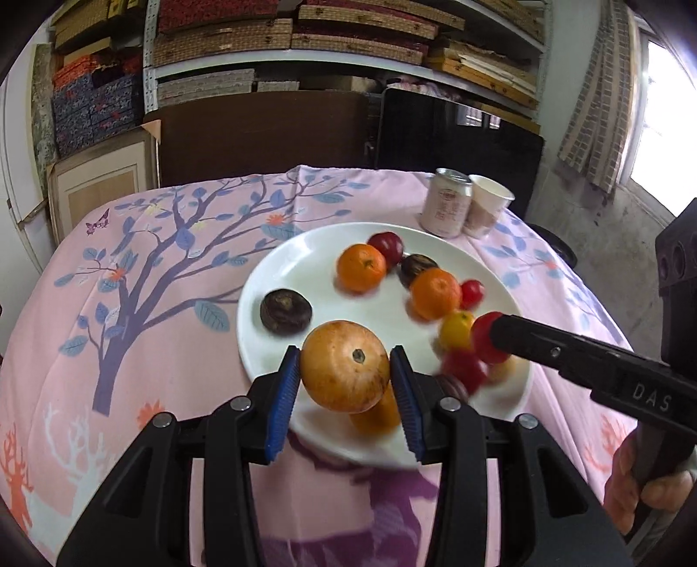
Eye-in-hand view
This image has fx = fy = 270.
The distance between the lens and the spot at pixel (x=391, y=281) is 28 cm.
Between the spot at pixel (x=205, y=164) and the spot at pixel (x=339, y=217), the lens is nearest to the spot at pixel (x=339, y=217).
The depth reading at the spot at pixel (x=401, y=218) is 39 cm.
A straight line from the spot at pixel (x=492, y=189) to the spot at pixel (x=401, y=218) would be 16 cm long.
